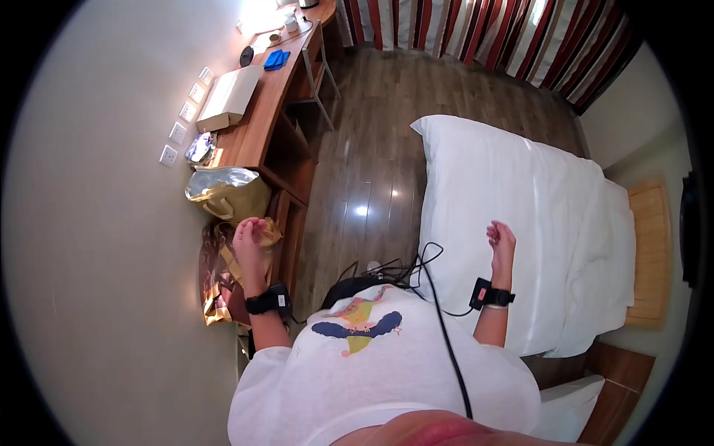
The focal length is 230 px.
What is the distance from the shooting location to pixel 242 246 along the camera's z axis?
40.6 cm

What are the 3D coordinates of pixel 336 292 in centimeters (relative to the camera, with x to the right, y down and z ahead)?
(-3.5, 15.0, 54.6)

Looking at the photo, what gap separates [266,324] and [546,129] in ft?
8.151

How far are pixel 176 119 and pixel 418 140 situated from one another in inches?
58.80

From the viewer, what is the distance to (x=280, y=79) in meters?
0.886

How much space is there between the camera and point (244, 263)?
40.1 centimetres

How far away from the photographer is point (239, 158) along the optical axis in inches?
33.44

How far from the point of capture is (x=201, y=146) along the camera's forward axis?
83.3cm

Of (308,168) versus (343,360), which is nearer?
(343,360)

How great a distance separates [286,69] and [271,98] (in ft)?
0.631

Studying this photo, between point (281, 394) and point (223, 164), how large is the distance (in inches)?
37.13

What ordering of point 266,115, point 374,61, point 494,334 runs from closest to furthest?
point 494,334
point 266,115
point 374,61

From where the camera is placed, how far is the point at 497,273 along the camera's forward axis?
1.385 ft

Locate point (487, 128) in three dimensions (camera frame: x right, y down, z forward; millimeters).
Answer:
(762, -571, 1011)

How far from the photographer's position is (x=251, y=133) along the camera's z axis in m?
0.862

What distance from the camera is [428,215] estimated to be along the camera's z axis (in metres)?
1.021

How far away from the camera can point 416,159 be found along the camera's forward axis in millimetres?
1500

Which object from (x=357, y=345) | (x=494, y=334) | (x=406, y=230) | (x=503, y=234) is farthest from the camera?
(x=406, y=230)

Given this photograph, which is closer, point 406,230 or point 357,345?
point 357,345

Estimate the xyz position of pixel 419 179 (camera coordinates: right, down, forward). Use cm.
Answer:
(47.2, -35.2, 148.5)

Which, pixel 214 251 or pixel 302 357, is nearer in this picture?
pixel 302 357

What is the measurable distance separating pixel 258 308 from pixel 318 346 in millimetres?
189

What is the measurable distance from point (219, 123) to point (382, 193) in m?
1.077
